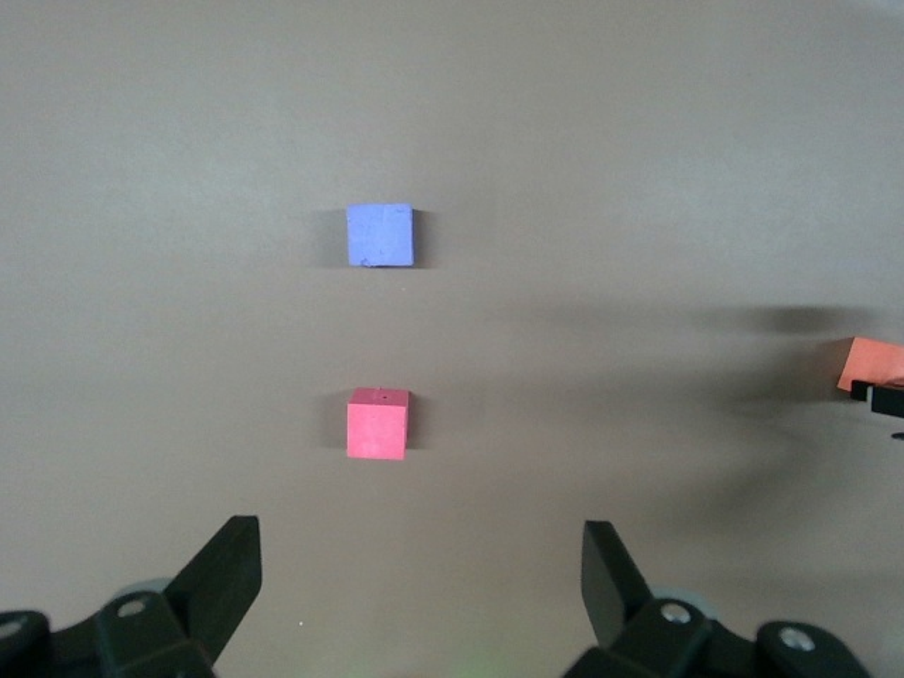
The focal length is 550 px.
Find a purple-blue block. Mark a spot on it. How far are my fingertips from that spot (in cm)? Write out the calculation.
Where the fingertips would meet: pixel (422, 552), depth ≈ 16.4 cm
Purple-blue block: pixel (382, 229), depth ≈ 52.8 cm
Forward = object depth − fingertip depth = 52.8 − 16.4 = 36.4 cm
Right of the fingertips ≈ -6.1 cm
Down from the fingertips ≈ -17.4 cm
Total distance = √(forward² + right² + down²) = √(36.4² + (-6.1)² + (-17.4)²) = 40.8 cm
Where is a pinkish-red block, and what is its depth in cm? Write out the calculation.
Position in the image: (377, 410)
Edge pixels: (375, 457), (379, 388)
Span in the image = √((379 − 375)² + (457 − 388)²) = 69 px
Actual span ≈ 7.6 cm
Depth = focal length × actual span / span in the image = 550 × 7.6 / 69 = 60.6 cm
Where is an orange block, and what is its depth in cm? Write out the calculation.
Position in the image: (873, 360)
Edge pixels: (870, 339), (870, 382)
Span in the image = 382 − 339 = 43 px
Actual span ≈ 4.8 cm
Depth = focal length × actual span / span in the image = 550 × 4.8 / 43 = 61.4 cm
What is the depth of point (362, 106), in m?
0.561
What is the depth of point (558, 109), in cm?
56.9
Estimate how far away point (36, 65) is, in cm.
54.1
